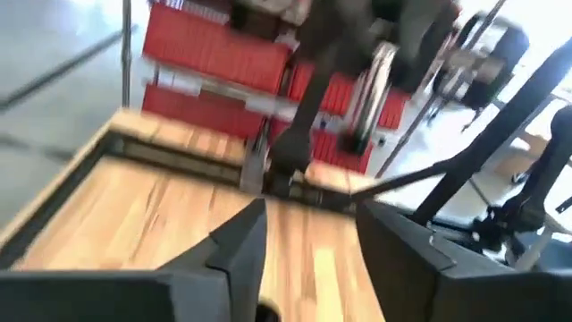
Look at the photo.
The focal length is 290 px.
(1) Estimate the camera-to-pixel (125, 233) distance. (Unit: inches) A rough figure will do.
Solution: It's 18 inches away.
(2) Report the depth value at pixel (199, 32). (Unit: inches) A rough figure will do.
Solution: That's 41 inches.
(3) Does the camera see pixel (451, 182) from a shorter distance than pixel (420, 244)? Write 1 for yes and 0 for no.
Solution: 0
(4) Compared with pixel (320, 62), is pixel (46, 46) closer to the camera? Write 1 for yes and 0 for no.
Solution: 0
